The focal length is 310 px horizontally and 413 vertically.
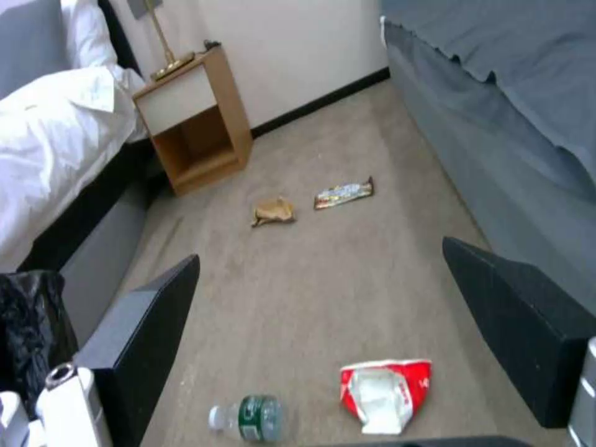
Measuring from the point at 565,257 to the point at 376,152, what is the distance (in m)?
0.84

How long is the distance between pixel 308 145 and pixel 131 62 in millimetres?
1063

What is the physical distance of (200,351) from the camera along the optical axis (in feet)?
2.64

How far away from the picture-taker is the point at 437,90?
65.7cm

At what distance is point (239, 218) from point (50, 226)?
2.068 feet

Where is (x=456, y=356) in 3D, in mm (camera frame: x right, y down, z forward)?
(285, 184, 549)

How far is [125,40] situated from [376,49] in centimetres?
135.3

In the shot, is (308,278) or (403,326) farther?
(308,278)

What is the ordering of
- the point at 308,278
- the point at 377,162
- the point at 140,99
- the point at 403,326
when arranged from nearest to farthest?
the point at 403,326 < the point at 308,278 < the point at 377,162 < the point at 140,99

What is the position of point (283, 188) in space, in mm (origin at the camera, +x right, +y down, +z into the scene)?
(-61, -98, 1267)

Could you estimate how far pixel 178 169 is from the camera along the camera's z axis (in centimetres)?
167.8

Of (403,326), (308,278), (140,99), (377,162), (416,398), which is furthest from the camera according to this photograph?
(140,99)

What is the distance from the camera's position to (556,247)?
0.37 m

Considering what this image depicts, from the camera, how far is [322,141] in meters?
1.45

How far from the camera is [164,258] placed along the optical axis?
1.24 m

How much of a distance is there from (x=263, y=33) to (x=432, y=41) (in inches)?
43.67

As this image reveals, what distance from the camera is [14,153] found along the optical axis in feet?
3.02

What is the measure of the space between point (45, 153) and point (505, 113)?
1.26m

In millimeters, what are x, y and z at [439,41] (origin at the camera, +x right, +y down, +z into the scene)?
(330, -314, 713)

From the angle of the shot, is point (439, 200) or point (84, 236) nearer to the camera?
point (439, 200)

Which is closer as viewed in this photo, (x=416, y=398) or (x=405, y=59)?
(x=416, y=398)

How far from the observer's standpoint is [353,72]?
1686 millimetres

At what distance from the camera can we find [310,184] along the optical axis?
1196mm
